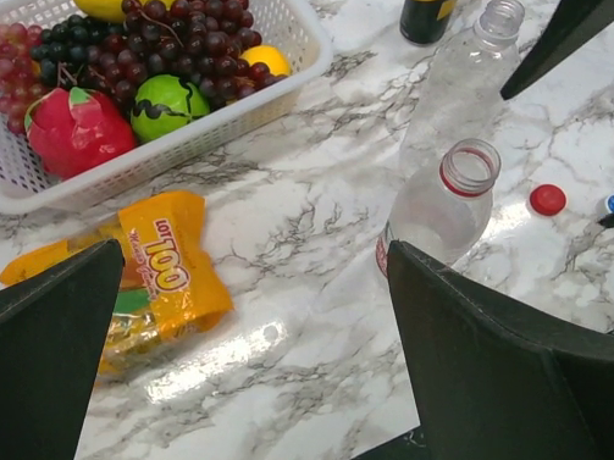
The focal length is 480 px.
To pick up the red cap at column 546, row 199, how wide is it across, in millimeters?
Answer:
33 mm
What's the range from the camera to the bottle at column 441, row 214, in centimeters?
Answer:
29.4 cm
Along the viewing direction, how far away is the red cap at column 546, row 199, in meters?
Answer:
0.480 m
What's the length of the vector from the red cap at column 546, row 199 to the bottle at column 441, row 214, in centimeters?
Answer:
25.4 cm
